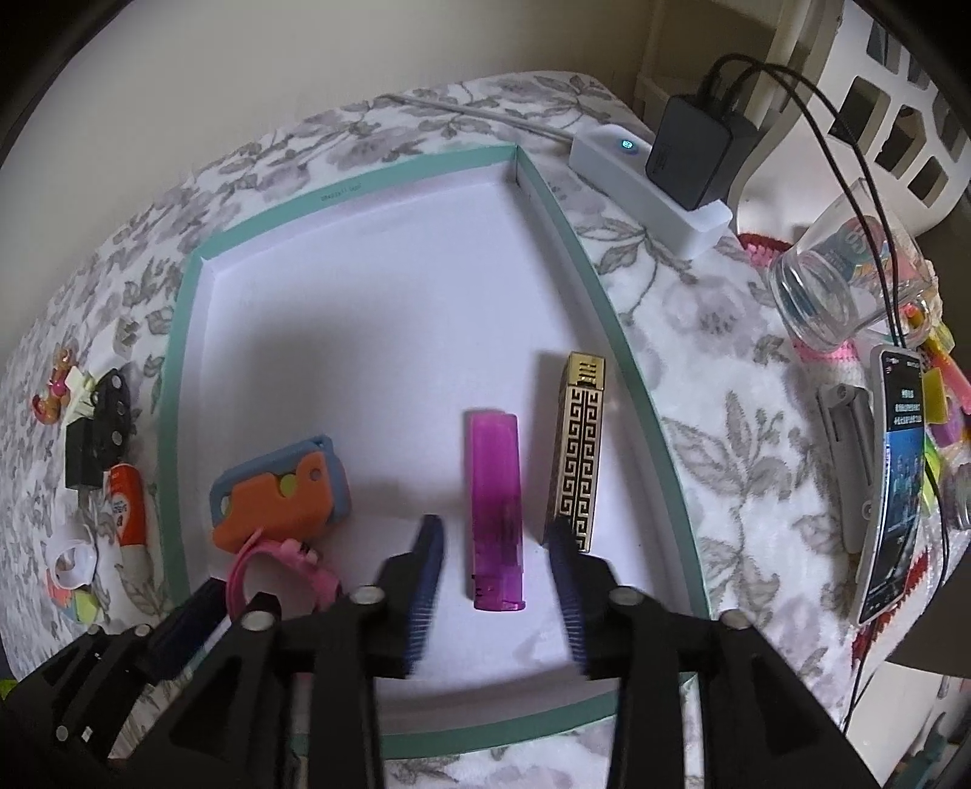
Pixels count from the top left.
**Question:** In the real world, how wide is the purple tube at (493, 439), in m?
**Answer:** 0.019 metres

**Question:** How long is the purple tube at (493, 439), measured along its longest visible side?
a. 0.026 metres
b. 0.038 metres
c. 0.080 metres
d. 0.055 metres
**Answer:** c

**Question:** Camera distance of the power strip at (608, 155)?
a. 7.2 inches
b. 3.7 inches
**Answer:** a

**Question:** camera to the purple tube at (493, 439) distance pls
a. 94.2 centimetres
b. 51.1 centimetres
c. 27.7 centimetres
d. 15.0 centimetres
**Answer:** d

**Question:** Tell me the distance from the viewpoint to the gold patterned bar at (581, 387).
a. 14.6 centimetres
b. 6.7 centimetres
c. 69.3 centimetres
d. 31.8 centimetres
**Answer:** a

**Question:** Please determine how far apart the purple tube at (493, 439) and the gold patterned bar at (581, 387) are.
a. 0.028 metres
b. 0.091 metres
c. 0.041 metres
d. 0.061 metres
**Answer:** c

